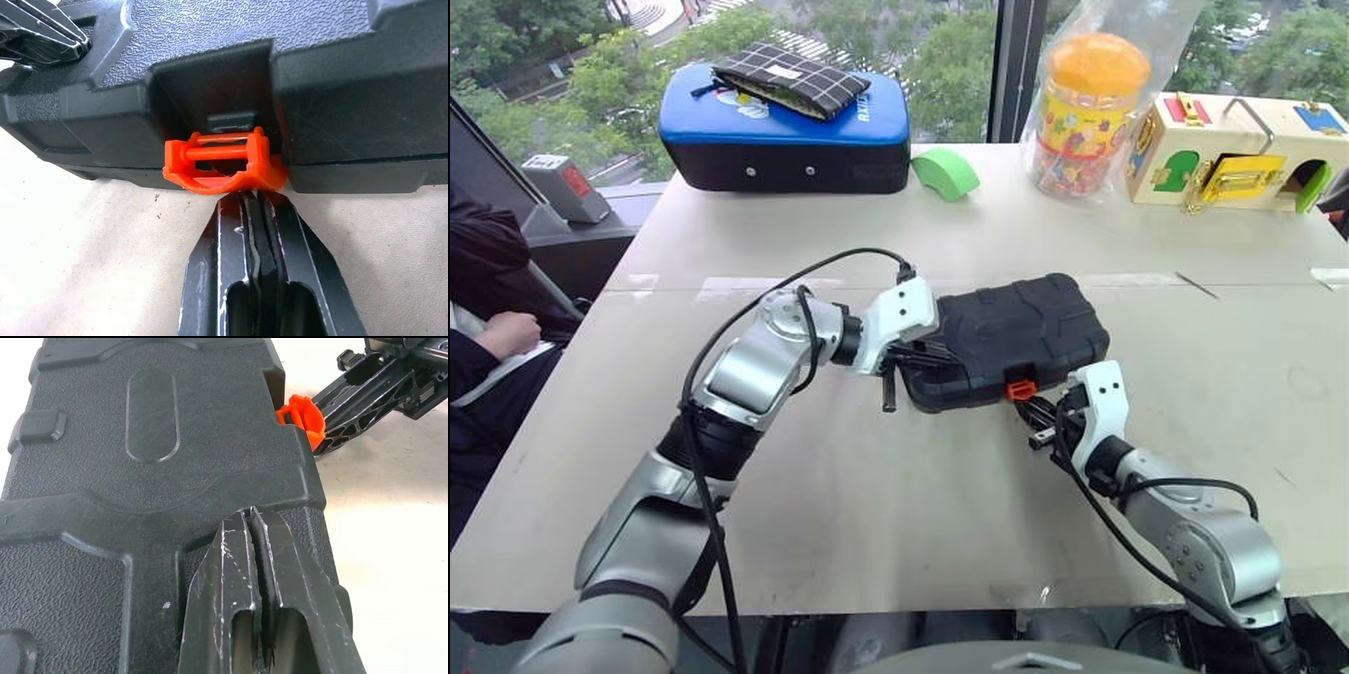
Pixel x=83, y=313 closer than 0.25 m to the lens?
Answer:
Yes.
What depth would a depth sensor at the camera report for pixel x=323, y=131, in m? Reply in plain English.
Answer:
I'd say 0.071 m.
what is distance of pixel x=141, y=184 to the camera
Give it in m. Reply in plain English.
Answer:
About 0.131 m.
If I'm looking through this camera, how far away is pixel x=383, y=188, in m? Reply in plain English.
Answer:
Maybe 0.089 m.
Would pixel x=95, y=49 be more than 0.22 m from the camera in this shot?
Answer:
No.
From the camera, how far is pixel x=78, y=70, in m? Reply in plain English.
Answer:
Around 0.091 m.
Give the depth of pixel x=70, y=161 relative to the camera. Give it in m. Reply in plain English.
Answer:
It's about 0.117 m away.
